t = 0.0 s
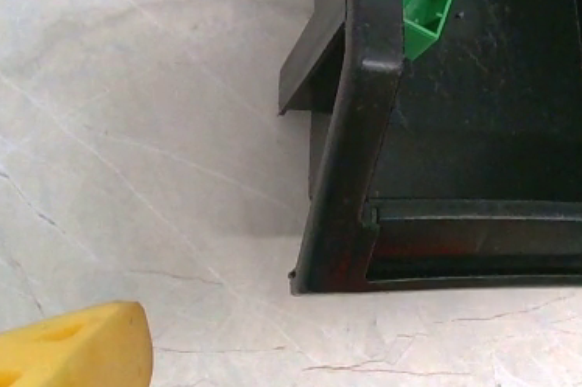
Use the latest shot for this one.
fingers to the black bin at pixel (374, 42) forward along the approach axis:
3cm.
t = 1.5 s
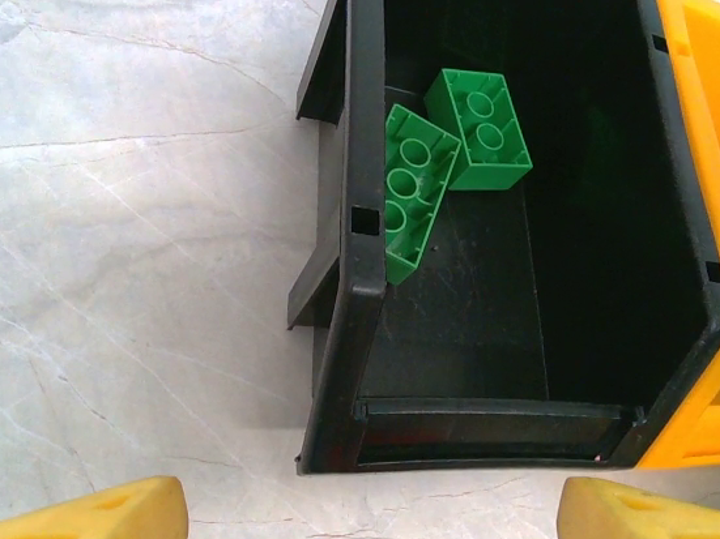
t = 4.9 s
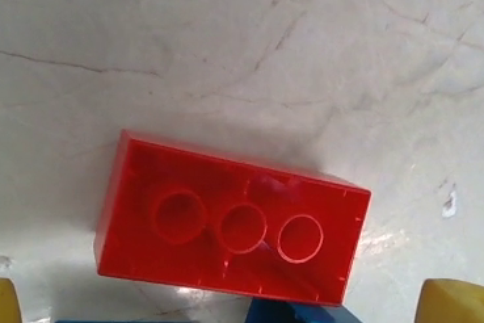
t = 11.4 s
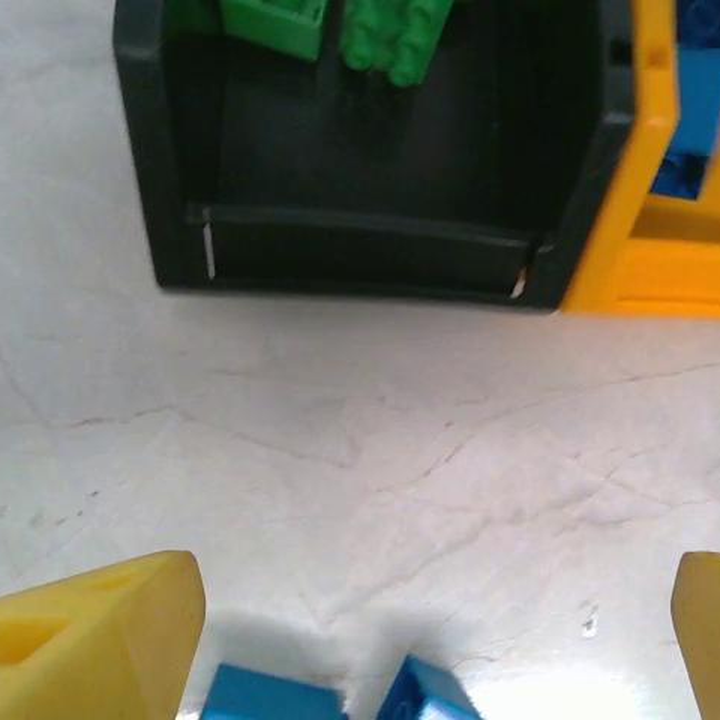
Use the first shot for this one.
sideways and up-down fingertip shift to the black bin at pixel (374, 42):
Right by 0cm, up by 3cm.
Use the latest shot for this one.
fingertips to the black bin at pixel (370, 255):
10cm.
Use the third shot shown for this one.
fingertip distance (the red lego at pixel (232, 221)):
3cm.
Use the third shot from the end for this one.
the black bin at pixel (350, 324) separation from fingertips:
4cm.
